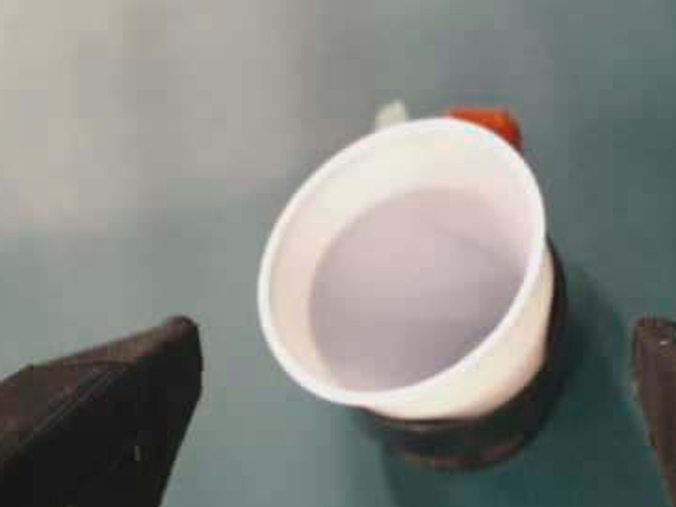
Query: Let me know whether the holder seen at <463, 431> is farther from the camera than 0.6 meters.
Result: No
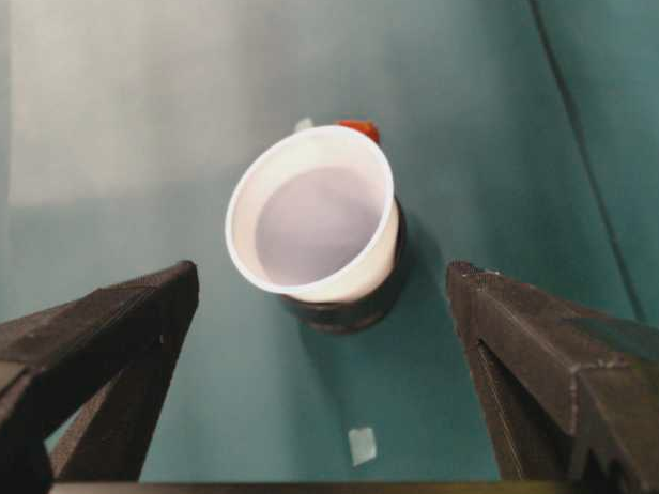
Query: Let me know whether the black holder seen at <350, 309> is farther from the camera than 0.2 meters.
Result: Yes
